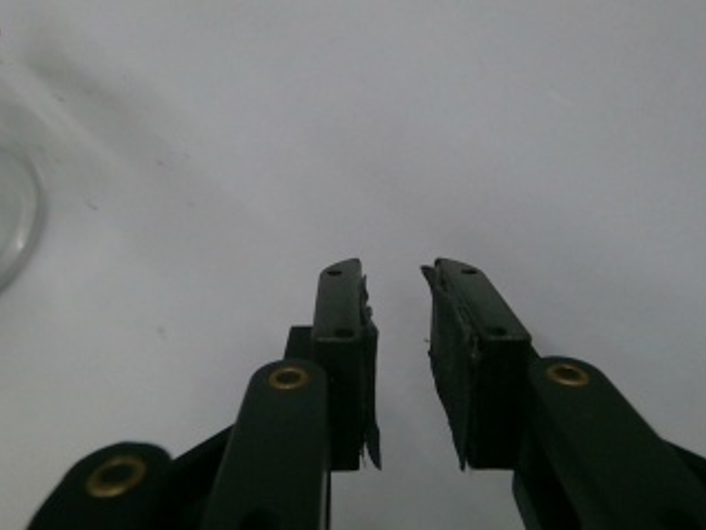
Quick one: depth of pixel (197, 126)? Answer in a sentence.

The distance between the lens and pixel (197, 126) is 0.175 m.

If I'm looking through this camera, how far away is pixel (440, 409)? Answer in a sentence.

Along the camera's viewing axis, pixel (440, 409) is 0.136 m out.

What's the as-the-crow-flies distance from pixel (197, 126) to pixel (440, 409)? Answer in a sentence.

Pixel (440, 409) lies at a distance from pixel (197, 126) of about 0.129 m.

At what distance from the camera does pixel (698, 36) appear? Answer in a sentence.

Looking through the camera, pixel (698, 36) is about 0.190 m away.

